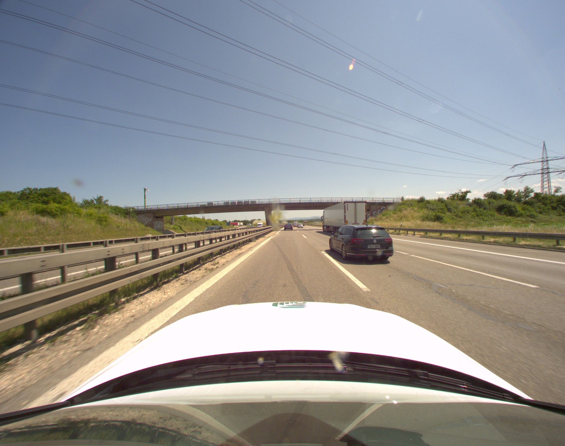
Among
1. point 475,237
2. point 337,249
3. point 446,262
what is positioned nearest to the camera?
point 446,262

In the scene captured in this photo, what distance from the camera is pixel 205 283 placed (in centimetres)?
558

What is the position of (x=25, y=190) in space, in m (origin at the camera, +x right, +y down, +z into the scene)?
(-67.81, -8.12, 54.86)

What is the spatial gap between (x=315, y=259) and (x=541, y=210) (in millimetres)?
66674

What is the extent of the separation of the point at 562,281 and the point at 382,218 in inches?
1594

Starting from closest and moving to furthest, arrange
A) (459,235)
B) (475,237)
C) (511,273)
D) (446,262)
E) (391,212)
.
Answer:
(511,273) < (446,262) < (475,237) < (459,235) < (391,212)

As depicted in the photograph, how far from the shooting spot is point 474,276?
5.80 meters

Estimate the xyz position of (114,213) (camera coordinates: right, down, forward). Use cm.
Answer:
(-3600, -160, 4419)

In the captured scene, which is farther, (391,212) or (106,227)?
(391,212)

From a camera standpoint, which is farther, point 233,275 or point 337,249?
point 337,249

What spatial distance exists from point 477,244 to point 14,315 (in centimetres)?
1873

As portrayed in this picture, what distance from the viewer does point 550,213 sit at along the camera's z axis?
4702cm

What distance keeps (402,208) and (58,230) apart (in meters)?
55.1

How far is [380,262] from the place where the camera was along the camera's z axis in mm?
6334

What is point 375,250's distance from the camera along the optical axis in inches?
254

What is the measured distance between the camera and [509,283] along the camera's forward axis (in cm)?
513

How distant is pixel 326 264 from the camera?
800 centimetres

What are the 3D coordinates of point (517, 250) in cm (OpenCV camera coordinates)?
(1161, 142, 1063)

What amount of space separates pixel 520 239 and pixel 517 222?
38496 millimetres

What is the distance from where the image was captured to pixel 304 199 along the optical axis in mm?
48774

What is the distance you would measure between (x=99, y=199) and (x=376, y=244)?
2922 inches

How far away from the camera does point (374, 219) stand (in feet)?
148

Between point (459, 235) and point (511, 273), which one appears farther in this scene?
point (459, 235)
